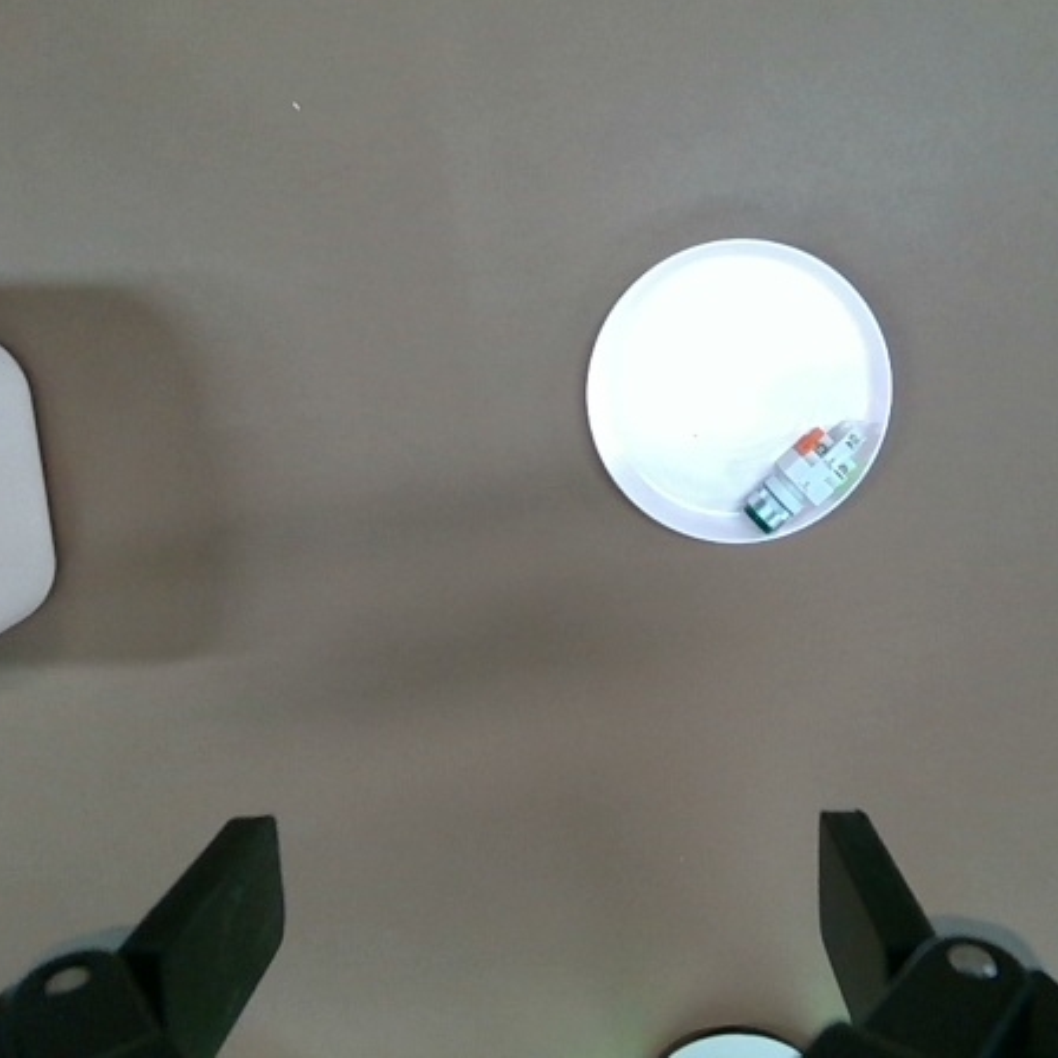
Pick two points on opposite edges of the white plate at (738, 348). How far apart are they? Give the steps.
Real size ≈ 18.4 cm
Edge pixels: (661, 520), (816, 260)
Size in pixels = √((816 - 661)² + (520 - 260)²) = 303 px
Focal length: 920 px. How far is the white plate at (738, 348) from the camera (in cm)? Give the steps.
Distance = focal length · real size / size in pixels = 920 · 18.4 / 303 = 55.9 cm
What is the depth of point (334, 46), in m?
0.545
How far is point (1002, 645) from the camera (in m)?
0.596
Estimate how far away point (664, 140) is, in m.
0.547
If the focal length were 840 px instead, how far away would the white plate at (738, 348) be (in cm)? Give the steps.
Distance = focal length · real size / size in pixels = 840 · 18.4 / 303 = 51.0 cm
